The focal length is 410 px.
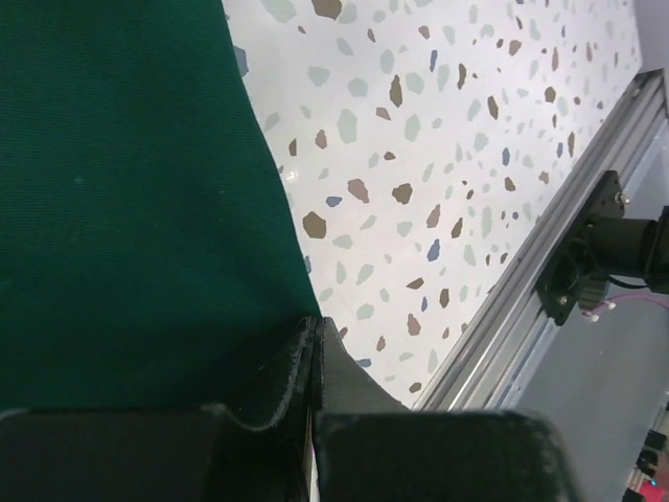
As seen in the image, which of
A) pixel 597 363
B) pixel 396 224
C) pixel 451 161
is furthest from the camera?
pixel 597 363

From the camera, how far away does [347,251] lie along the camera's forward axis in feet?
0.877

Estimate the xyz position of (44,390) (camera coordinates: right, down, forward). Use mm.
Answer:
(-113, 52, 153)

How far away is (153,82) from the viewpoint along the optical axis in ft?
0.490

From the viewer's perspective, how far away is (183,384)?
0.556 ft

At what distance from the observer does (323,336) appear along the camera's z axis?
0.120 metres

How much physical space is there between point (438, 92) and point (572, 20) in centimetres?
22.5

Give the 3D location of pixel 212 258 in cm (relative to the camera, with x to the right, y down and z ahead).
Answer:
(-5.1, 0.2, 16.2)

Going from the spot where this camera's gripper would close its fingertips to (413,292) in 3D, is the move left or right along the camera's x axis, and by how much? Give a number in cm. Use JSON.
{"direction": "right", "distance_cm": 6.3}

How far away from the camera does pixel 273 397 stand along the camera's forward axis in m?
0.079

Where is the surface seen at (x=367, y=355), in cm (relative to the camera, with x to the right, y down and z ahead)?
(1.9, 7.1, 28.9)

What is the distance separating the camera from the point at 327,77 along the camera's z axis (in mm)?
243

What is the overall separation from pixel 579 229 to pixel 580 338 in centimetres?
14.4

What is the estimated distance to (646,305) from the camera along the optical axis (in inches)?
24.63

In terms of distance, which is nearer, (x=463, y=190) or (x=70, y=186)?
(x=70, y=186)

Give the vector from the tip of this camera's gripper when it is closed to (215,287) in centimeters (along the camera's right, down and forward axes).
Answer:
(-4.2, -1.1, 1.6)

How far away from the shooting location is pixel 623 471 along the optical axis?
2.119 feet

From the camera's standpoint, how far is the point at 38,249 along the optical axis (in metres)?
0.144

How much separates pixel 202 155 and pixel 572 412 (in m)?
0.542

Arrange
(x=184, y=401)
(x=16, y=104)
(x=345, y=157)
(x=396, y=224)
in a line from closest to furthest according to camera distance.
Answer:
(x=16, y=104) → (x=184, y=401) → (x=345, y=157) → (x=396, y=224)

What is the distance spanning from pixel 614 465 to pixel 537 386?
0.326 meters

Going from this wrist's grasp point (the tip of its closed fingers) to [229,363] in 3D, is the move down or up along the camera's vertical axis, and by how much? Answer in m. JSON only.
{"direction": "down", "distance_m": 0.021}

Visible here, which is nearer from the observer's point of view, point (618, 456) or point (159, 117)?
point (159, 117)

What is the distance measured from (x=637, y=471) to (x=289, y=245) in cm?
84.5

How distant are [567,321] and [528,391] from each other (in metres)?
0.100

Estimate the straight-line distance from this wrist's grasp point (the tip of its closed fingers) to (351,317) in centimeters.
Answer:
13.0

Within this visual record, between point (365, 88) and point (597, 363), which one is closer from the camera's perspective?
point (365, 88)
